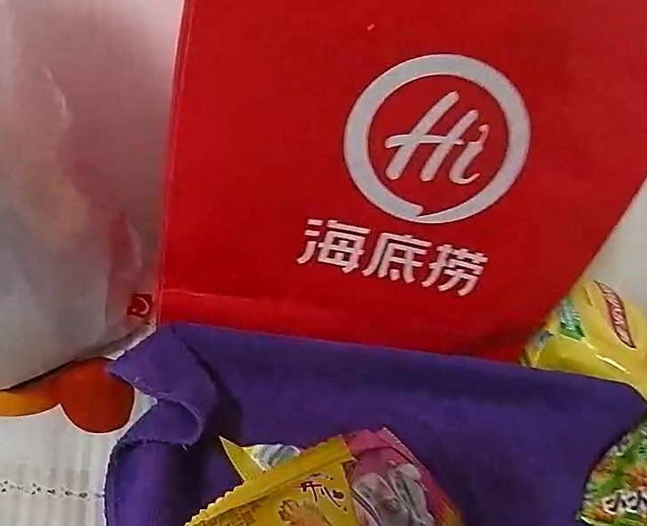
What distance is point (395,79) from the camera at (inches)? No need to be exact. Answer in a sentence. Relative to the camera, point (395,79) sits at a depth of 8 in.
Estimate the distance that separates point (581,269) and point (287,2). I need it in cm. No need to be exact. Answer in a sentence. The Euclidean distance from point (581,269) to point (287,2) measures 21 cm.
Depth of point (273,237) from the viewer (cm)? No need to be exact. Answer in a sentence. The estimated depth of point (273,237) from the camera is 26 cm.
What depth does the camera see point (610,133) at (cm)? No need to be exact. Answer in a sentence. In this image, the depth of point (610,133) is roughly 23 cm.
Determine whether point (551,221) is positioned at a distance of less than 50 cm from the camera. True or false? True.
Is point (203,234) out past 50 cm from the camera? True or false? False.
